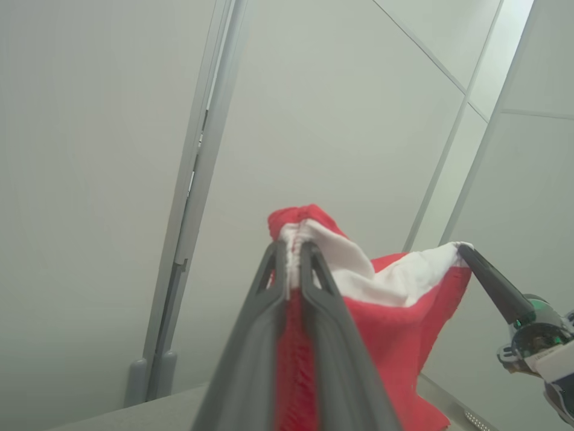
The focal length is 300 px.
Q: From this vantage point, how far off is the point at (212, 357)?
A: Somewhere near 83.4 centimeters.
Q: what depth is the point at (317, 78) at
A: It's roughly 77.3 centimeters from the lens.
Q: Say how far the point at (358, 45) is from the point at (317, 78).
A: It's about 15.6 centimeters.
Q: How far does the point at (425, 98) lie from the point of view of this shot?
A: The point at (425, 98) sits about 99.0 centimeters away.
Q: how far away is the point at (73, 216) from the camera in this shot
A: 52.5 centimeters from the camera.
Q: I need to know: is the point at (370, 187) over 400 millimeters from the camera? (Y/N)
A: Y
